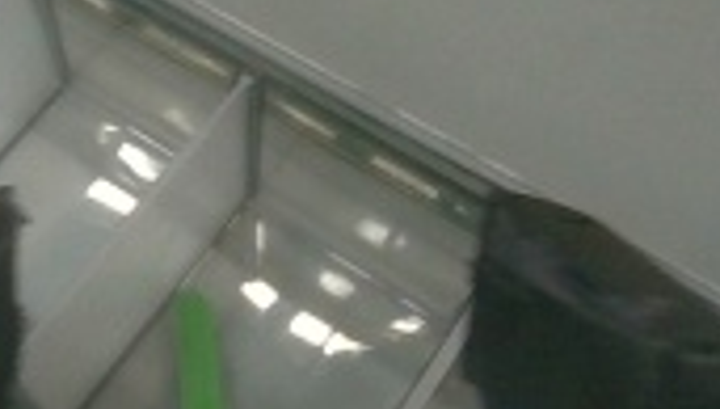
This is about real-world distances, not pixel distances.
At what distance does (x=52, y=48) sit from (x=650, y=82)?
12.0 centimetres

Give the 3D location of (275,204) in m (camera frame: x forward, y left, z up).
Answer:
(0.181, 0.017, 0.000)

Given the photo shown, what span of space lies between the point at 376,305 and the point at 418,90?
0.045 m

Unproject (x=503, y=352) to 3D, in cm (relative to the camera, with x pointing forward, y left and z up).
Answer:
(9.3, -1.3, -1.4)

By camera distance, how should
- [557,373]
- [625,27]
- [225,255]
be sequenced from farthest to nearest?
[625,27] > [225,255] > [557,373]

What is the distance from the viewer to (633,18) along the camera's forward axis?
0.681ft

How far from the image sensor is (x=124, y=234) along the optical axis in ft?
0.446

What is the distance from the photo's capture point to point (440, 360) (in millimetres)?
160

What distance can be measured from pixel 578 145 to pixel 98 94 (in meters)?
0.097

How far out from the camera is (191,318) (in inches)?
6.56

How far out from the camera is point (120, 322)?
153 mm

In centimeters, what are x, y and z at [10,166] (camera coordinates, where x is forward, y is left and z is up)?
(18.0, 7.2, 0.8)

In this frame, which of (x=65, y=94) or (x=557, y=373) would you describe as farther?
(x=65, y=94)

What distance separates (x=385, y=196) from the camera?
0.184m

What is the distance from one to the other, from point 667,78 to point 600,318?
0.132 m

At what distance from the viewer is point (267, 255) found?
17.6 centimetres

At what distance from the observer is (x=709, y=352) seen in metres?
0.077

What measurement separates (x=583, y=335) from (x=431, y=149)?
0.072 metres

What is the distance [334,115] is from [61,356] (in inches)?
2.28

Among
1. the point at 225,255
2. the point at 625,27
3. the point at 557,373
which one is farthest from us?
the point at 625,27

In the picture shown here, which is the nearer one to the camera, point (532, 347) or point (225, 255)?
point (532, 347)

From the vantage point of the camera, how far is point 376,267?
0.178 meters
